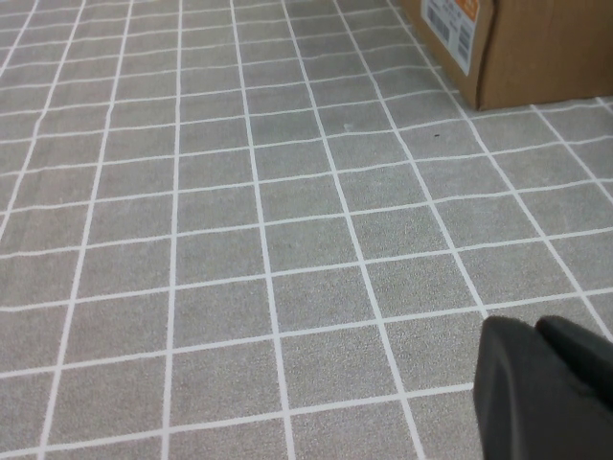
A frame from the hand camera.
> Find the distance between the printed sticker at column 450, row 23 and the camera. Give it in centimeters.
42.2 cm
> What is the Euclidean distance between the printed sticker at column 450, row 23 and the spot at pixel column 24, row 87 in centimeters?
32.8 cm
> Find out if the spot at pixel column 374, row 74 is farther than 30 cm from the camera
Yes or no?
yes
